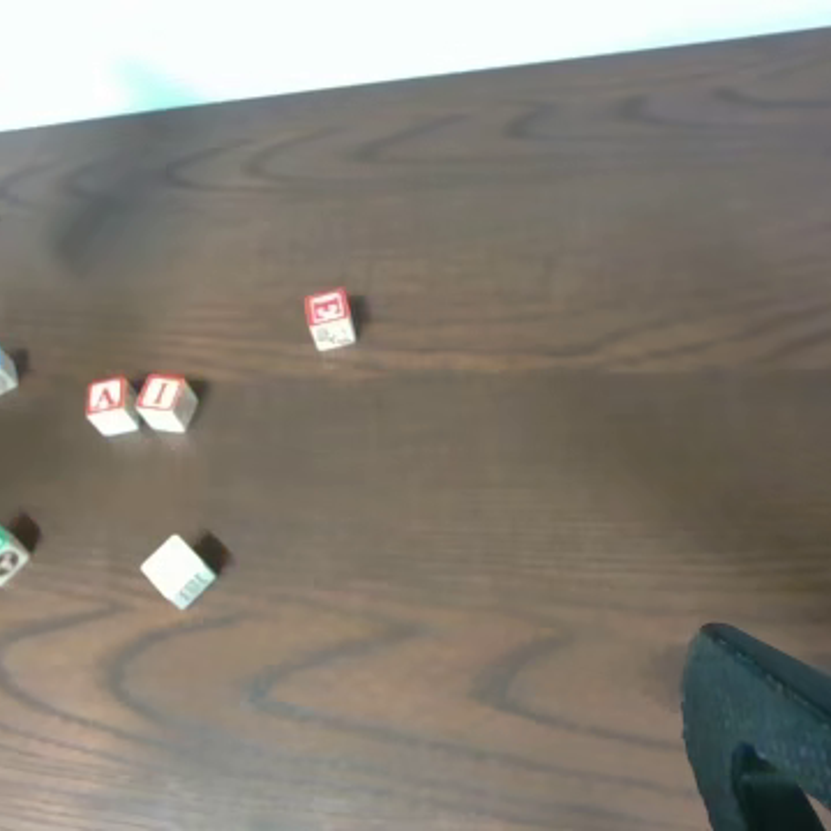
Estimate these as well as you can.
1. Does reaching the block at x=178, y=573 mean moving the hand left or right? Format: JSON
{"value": "left"}
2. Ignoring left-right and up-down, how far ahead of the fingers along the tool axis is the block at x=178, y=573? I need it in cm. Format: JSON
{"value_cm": 31.5}
